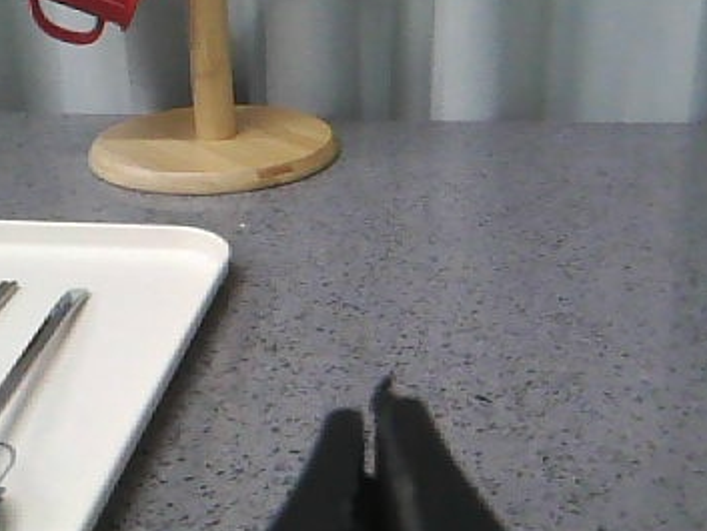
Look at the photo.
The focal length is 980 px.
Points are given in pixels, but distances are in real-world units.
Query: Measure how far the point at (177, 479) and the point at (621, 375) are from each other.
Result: 17 cm
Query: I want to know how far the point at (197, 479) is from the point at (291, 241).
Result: 19 cm
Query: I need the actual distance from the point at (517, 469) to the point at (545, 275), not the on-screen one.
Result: 15 cm
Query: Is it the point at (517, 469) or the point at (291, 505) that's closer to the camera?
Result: the point at (291, 505)
